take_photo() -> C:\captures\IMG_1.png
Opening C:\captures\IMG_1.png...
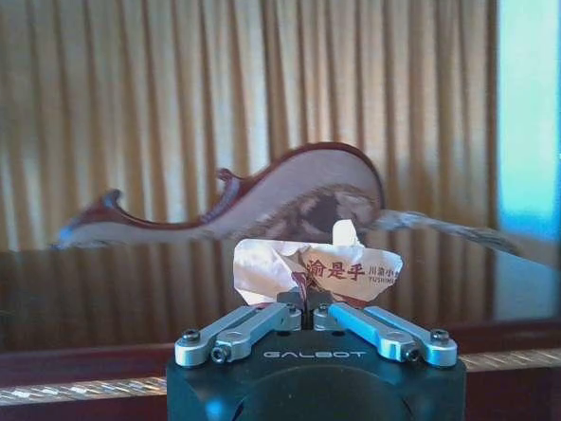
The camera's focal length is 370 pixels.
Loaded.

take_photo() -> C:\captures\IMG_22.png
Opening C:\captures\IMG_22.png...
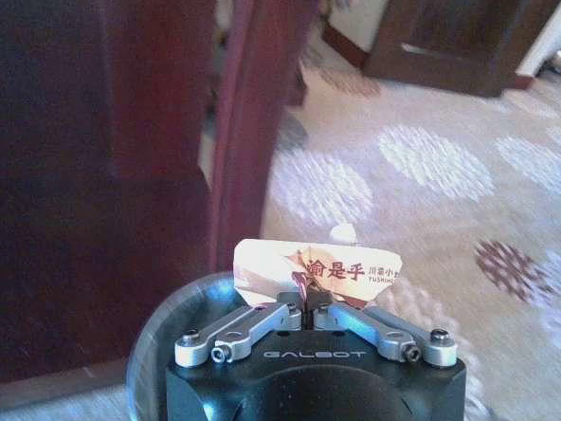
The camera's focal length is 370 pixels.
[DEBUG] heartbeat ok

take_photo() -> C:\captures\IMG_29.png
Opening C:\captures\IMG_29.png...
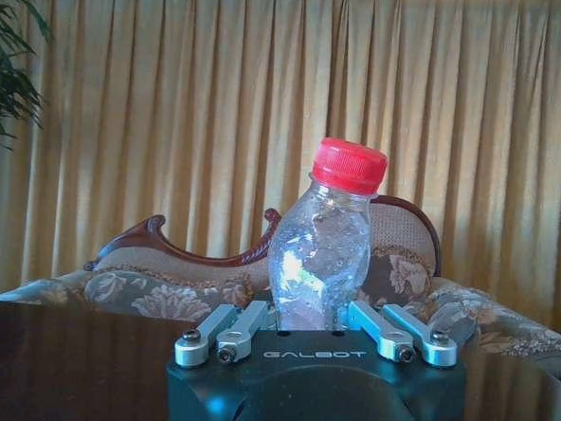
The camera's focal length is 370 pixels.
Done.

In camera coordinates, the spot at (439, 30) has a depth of 2.27 m.
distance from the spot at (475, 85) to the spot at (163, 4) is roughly 2.01 m
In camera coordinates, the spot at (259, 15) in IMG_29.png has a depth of 2.30 m.
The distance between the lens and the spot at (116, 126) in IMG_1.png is 2.34 m.
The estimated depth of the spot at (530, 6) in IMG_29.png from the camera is 2.23 m.
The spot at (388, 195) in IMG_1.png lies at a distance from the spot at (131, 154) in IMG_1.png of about 1.69 m.
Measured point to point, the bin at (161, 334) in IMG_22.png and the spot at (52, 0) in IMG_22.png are 0.53 m apart.
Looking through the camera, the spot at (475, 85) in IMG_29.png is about 2.25 m away.
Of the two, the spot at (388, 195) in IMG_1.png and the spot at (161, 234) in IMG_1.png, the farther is the spot at (388, 195) in IMG_1.png.
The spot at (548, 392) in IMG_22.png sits 0.72 m from the camera.
